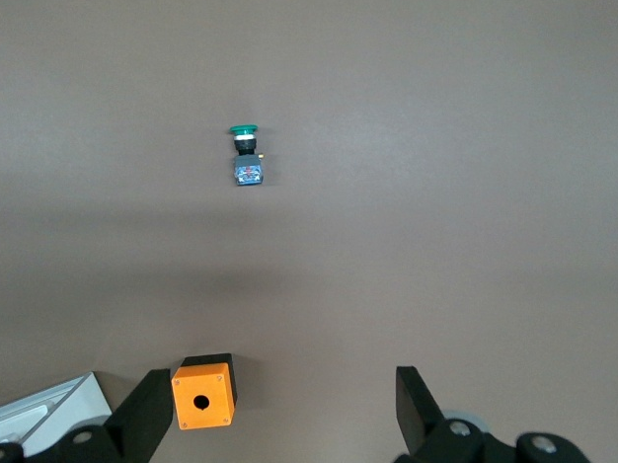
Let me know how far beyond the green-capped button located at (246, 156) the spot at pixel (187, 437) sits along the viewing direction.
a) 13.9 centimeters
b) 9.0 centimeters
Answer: b
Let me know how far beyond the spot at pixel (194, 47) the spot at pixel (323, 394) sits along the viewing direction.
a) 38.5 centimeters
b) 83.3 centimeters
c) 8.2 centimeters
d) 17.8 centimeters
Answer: c
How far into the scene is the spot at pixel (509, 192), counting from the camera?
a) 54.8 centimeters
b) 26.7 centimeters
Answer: a
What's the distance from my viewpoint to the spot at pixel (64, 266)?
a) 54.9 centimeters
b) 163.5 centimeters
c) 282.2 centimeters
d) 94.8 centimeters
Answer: a
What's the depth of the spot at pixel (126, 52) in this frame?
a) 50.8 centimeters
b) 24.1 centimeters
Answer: a
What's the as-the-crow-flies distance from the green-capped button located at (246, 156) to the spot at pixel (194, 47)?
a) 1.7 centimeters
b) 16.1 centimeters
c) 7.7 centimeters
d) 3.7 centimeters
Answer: b
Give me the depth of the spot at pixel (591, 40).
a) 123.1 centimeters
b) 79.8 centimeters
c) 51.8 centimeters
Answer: c
